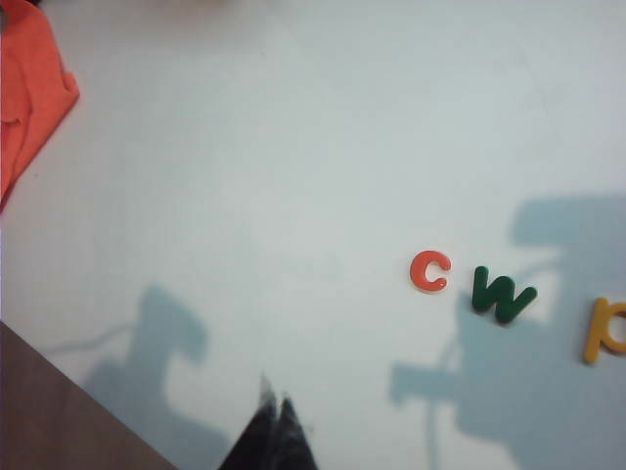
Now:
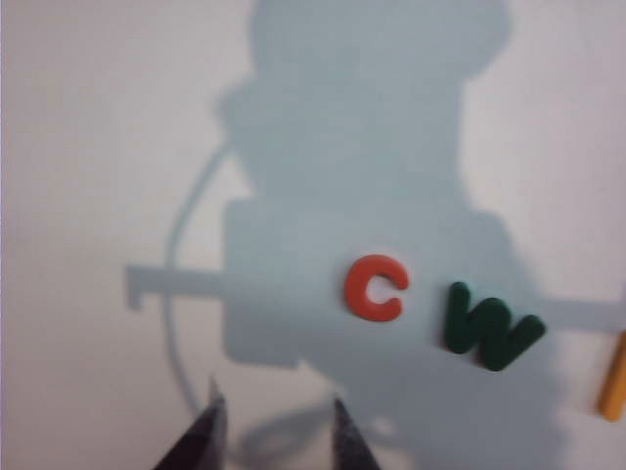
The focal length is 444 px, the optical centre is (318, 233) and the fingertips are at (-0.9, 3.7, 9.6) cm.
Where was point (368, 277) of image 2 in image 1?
[425, 264]
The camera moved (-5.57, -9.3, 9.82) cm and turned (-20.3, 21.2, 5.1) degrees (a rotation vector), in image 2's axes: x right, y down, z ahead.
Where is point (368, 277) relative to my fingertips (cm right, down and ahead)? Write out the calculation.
In image 1: (425, 264)
Lens distortion: small
Without the rotation = (425, 264) rotated by (20.3, -21.2, -5.1) degrees = (253, 100)
Shift in y = 100 − 277 = -177 px
Pixels from centre = 100 − 233 = -133 px
Depth = (focal length × move down − pixels from centre × move ahead) ÷ shift = (444 × (-9.3) − (-133) × 9.82) ÷ (-177) = (-4129.2 − (-1306.06)) ÷ (-177) = -2823.14 ÷ (-177) = 15.9 cm
Right of the camera = (x − centre x) × depth ÷ focal length = (368 − 318) × 15.9 ÷ 444 = 1.8 cm
Down from the camera = (y − centre y) × depth ÷ focal length = (277 − 233) × 15.9 ÷ 444 = 1.6 cm
Offset = (right, down, depth) − fingertips = (1.8, 1.6, 15.9) − (-0.9, 3.7, 9.6) = (2.7, -2.1, 6.3) cm
Between the fingers? no
